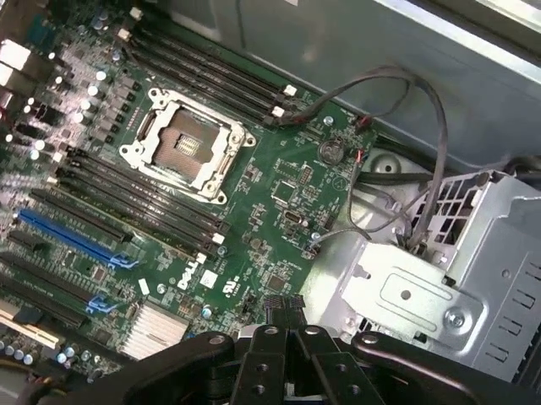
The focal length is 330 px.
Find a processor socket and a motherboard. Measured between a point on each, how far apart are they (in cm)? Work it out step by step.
Processor socket: at (187, 145), depth ≈ 28.8 cm
Motherboard: at (162, 208), depth ≈ 28.5 cm
Difference in the image plane ≈ 5.9 cm
Depth difference = 28.8 − 28.5 = 0.3 cm
Total distance = √(difference in the image plane² + depth difference²) = √(5.9² + 0.3²) = 5.9 cm
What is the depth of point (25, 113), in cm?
28.6
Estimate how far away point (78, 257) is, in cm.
28.9
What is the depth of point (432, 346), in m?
0.213
